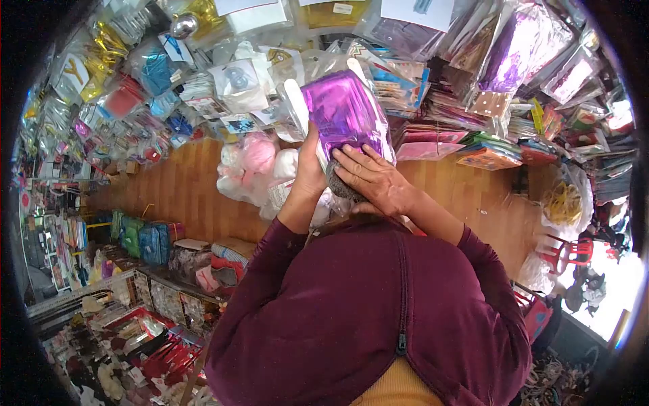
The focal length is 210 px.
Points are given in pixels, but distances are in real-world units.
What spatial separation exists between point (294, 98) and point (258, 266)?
0.29 m

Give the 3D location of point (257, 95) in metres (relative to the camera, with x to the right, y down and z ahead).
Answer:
(-0.196, -0.309, 0.500)

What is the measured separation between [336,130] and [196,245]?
5.000 ft

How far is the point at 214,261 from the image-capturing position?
106.8 cm

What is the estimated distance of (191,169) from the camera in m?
1.45

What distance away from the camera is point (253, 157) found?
3.661 feet

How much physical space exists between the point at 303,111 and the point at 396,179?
0.634ft

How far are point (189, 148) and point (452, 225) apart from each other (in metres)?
1.84

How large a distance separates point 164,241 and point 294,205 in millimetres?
1474

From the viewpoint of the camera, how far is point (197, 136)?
4.012 ft

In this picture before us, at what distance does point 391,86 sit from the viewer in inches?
17.15

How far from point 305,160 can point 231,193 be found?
3.373 feet

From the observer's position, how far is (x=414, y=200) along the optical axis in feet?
1.12

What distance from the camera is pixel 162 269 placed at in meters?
1.18

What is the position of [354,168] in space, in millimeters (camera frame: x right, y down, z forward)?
(43, -61, 329)

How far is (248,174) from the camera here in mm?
1206

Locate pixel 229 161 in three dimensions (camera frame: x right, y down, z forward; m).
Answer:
(-0.602, -0.273, 1.152)

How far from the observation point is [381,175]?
13.07 inches
